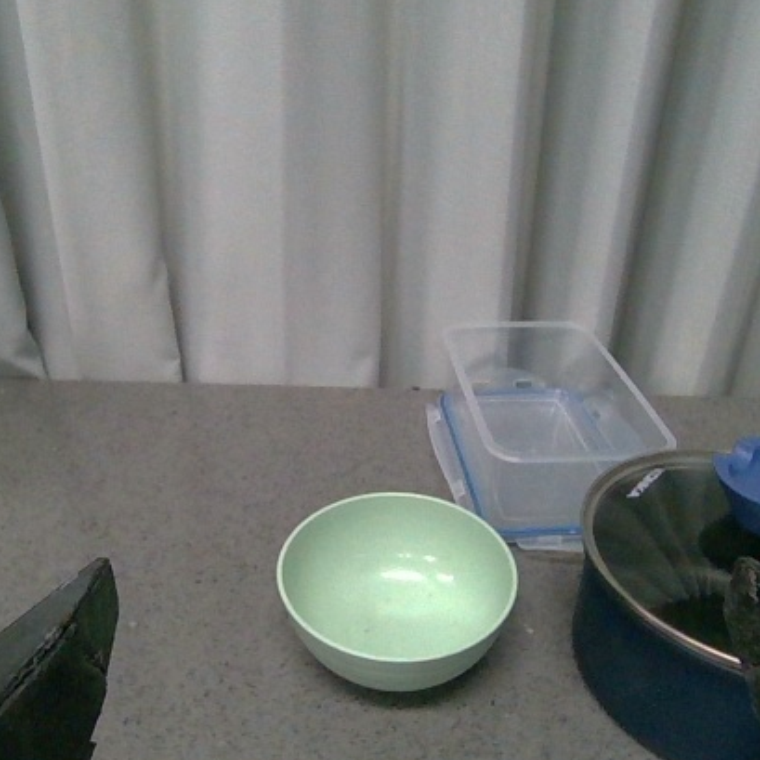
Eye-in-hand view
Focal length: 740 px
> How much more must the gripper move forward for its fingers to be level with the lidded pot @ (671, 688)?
around 16 centimetres
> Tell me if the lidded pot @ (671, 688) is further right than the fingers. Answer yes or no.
yes
